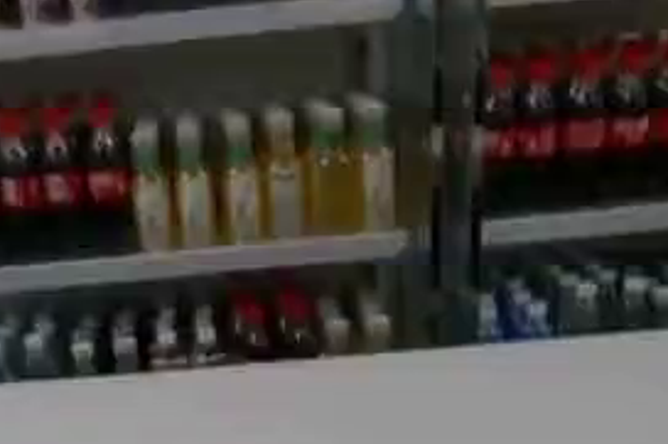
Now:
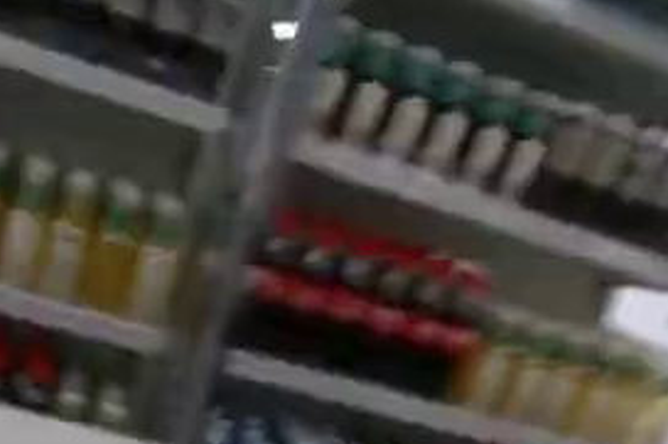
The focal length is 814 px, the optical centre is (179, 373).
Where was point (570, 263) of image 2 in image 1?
out of view
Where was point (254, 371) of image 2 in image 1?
[510, 235]
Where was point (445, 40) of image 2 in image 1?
out of view
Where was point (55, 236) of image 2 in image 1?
[270, 180]
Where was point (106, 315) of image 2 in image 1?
[343, 235]
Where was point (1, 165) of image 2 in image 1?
[199, 135]
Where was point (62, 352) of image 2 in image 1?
[313, 284]
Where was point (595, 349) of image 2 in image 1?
out of view
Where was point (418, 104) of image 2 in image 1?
out of view
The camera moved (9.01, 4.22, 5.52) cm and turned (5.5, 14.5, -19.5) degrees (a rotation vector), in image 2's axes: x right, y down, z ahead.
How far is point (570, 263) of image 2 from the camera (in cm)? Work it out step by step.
Match in image 1: out of view, so can't triangulate
Depth by eye ≈ 177.4 cm
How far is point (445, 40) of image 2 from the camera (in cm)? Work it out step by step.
Match in image 1: out of view, so can't triangulate
Depth by eye ≈ 157.3 cm
